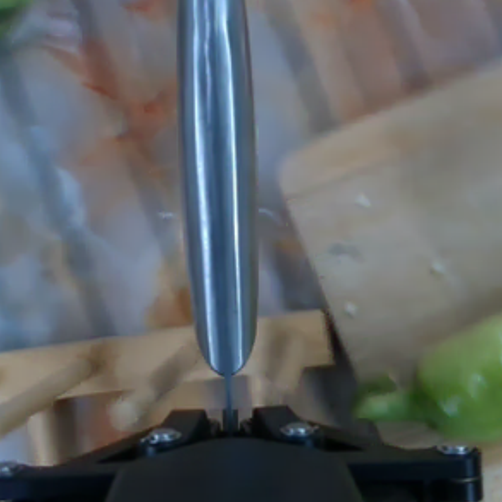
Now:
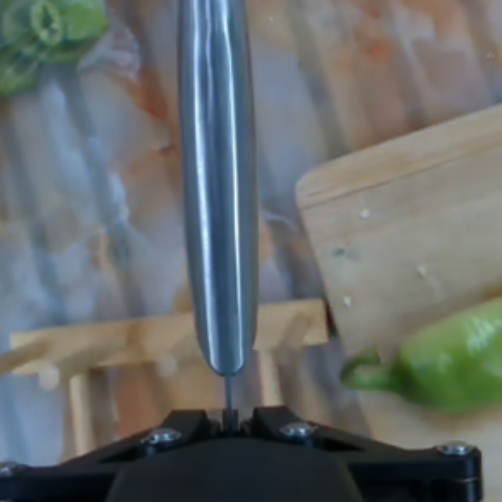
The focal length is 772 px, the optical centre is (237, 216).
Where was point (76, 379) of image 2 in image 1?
[38, 414]
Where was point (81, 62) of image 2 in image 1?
[10, 36]
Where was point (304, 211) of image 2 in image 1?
[290, 201]
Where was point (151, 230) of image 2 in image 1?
[111, 232]
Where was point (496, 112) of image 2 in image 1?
out of view
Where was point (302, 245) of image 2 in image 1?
[290, 241]
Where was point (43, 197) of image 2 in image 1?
out of view
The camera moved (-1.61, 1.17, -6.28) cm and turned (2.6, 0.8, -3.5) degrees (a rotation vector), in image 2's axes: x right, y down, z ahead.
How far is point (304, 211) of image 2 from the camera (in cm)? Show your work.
Match in image 1: (290, 201)
Lens distortion: small
Without the rotation = (290, 201) rotated by (-2.6, -0.8, 3.5) degrees = (279, 239)
Disparity in y = 239 - 211 = 28 px
Pixels from centre = 239 - 216 = 23 px
Depth = (focal length * move down - pixels from centre * move ahead) / disparity = (772 * 1.17 - 23 * (-6.28)) / 28 = (903.24 - (-144.44)) / 28 = 1047.68 / 28 = 37.4 cm
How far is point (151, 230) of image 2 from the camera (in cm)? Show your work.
Match in image 1: (111, 232)
Lens distortion: small
Without the rotation = (111, 232) rotated by (-2.6, -0.8, 3.5) degrees = (98, 259)
Disparity in x = 98 - 151 = -53 px
Pixels from centre = 98 - 237 = -139 px
Depth = (focal length * move right - pixels from centre * move ahead) / disparity = (772 * (-1.61) - (-139) * (-6.28)) / (-53) = (-1242.92 - 872.92) / (-53) = -2115.84 / (-53) = 39.9 cm
